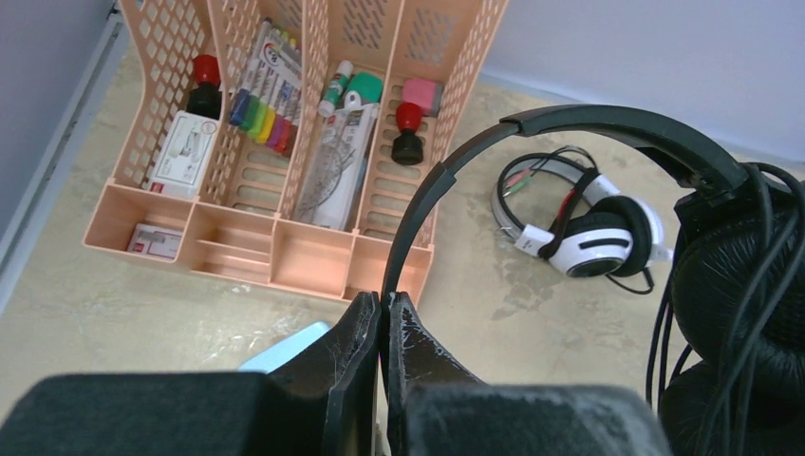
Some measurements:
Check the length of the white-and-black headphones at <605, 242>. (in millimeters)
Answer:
Around 208 millimeters
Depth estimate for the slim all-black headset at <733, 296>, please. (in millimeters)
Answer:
Around 129 millimeters
